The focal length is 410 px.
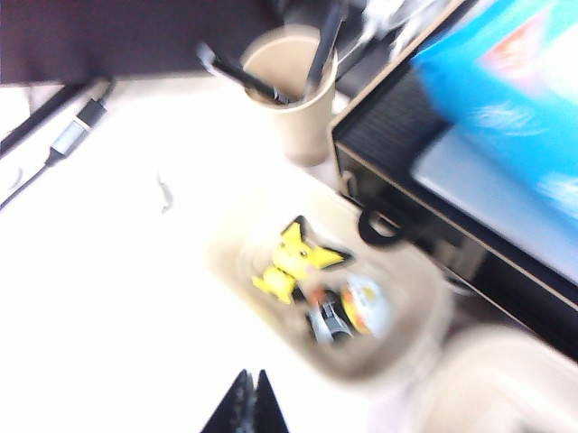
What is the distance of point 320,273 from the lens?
0.340 metres

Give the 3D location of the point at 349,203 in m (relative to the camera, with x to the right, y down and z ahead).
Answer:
(0.041, -0.009, 0.308)

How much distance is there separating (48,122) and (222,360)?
35.8cm

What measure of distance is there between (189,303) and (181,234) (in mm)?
67

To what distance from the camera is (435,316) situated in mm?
267

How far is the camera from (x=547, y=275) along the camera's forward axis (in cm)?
20.2

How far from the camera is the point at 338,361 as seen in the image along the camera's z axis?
0.303 m

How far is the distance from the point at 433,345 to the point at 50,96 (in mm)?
501

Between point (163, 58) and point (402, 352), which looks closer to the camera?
point (402, 352)

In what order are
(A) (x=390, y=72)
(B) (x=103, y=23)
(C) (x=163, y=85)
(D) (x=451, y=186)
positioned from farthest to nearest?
(C) (x=163, y=85), (B) (x=103, y=23), (A) (x=390, y=72), (D) (x=451, y=186)

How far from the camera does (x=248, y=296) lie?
346mm

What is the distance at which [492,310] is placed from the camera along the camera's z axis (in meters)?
0.302

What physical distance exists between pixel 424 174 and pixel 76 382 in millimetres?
323

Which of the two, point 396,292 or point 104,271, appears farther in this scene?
point 104,271

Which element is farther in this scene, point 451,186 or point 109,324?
point 109,324

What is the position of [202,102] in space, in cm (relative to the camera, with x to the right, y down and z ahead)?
(-9.9, -12.3, 44.8)

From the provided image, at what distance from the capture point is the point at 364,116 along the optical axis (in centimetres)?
25.7

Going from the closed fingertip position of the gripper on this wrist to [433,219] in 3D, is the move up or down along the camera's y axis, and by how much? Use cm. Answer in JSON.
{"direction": "up", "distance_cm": 3.5}

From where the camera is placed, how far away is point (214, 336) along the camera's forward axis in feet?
1.105

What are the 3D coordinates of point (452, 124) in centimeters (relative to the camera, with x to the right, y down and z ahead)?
(9.0, -5.2, 23.6)

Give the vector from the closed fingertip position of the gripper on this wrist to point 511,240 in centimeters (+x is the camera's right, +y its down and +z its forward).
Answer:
(11.8, -2.4, 11.2)

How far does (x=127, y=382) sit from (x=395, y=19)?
0.373 metres

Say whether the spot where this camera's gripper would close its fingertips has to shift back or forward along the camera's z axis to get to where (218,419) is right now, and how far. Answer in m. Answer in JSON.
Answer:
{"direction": "back", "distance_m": 0.018}

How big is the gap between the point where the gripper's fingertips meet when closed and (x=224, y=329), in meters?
0.253

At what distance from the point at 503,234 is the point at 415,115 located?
88mm

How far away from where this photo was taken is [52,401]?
1.117ft

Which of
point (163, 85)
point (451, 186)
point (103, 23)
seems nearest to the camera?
point (451, 186)
